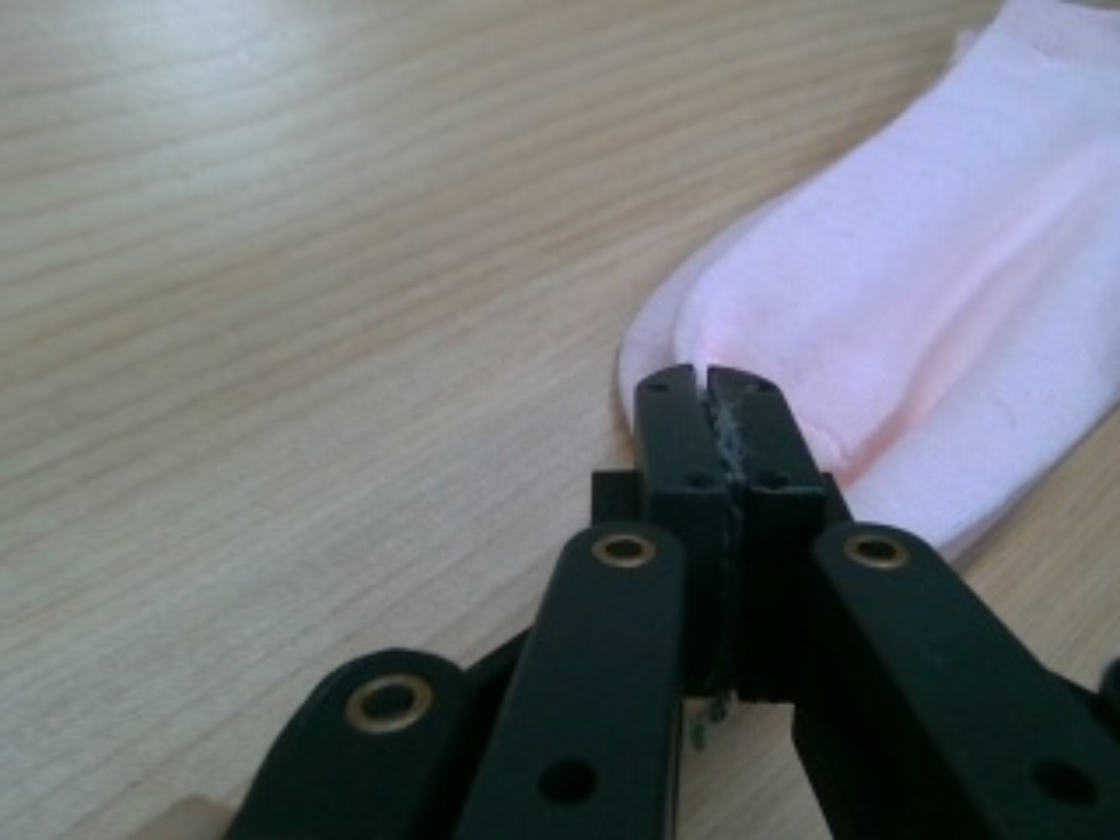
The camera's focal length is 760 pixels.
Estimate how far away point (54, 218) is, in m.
0.12
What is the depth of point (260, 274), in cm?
12.5
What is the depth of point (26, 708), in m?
0.09
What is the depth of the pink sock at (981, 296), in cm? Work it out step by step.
True span ~ 7.2 cm
Endpoints: (861, 149), (1086, 426)
Span in the image = sqrt((1086 - 861)**2 + (426 - 149)**2) = 357 px
Depth = focal length * true span / span in the image = 760 * 7.2 / 357 = 15.3 cm
